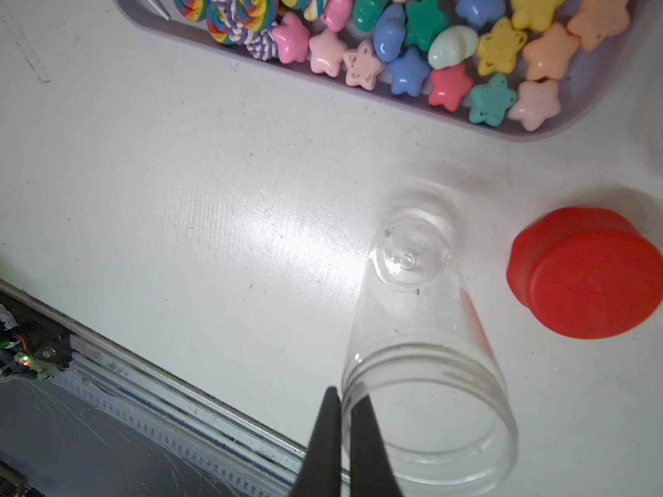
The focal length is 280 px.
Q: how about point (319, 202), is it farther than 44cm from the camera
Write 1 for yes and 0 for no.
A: 0
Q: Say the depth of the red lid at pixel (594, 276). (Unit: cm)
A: 15cm
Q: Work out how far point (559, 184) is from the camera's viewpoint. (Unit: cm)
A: 16cm
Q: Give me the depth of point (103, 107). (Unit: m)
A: 0.23m
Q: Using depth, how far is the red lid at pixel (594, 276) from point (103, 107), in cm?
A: 36cm
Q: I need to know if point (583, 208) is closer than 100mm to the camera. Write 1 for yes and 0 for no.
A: 0
